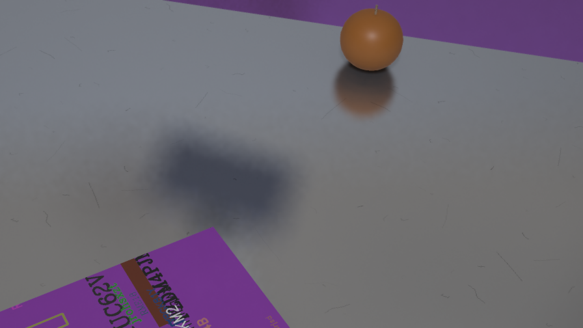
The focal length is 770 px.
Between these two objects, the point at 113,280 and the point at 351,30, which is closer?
the point at 113,280

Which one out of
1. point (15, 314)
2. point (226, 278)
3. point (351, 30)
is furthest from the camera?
point (351, 30)

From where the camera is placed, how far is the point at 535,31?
224.9cm

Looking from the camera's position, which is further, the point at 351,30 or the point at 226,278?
the point at 351,30

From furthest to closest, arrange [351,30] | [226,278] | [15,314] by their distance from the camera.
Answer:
[351,30]
[226,278]
[15,314]

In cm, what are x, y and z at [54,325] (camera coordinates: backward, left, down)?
(-54.0, 16.5, 11.2)

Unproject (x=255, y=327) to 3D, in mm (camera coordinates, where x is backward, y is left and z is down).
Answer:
(-550, 26, 116)

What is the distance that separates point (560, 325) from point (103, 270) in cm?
34.5

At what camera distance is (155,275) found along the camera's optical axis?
1.898ft

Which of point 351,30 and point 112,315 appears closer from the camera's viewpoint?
point 112,315

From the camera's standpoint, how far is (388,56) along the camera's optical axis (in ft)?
2.59

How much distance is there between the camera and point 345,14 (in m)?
2.25

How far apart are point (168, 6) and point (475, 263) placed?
47.3 centimetres

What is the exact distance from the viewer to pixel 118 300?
0.56 meters

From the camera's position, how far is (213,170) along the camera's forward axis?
0.69 meters

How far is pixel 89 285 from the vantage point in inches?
22.35

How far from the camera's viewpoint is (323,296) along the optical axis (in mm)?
589

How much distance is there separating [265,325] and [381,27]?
358 mm

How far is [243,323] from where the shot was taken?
552mm

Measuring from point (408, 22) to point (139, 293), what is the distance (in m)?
1.81

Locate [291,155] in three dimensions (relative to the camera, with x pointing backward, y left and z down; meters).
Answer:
(-0.710, 0.000, -0.008)

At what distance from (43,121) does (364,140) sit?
0.30 m

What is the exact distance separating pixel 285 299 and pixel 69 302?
0.516ft
